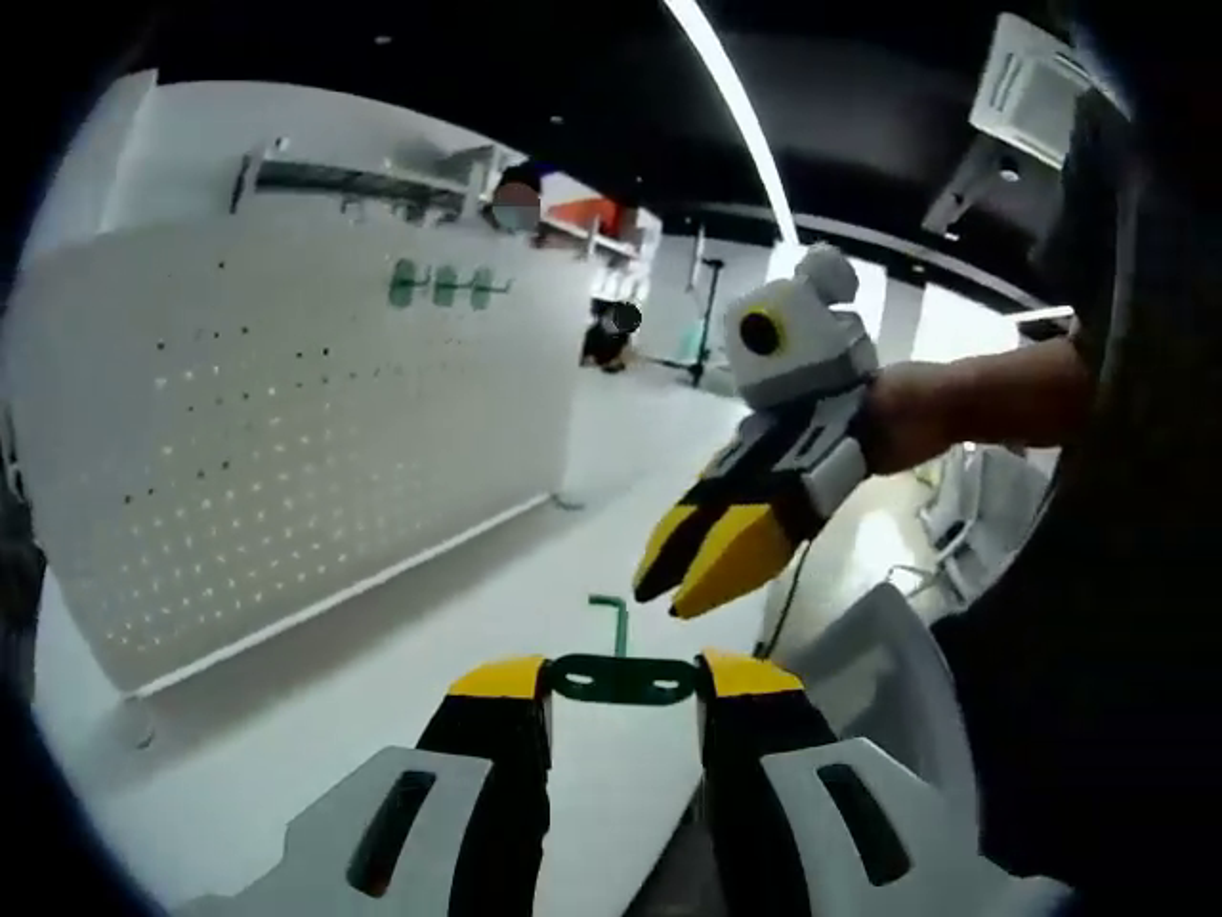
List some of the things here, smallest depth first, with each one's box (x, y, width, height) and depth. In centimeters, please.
green plastic hook: [388, 258, 44, 50]; 31.2 cm
green plastic hook: [433, 264, 41, 44]; 35.3 cm
green plastic hook: [470, 267, 44, 44]; 39.4 cm

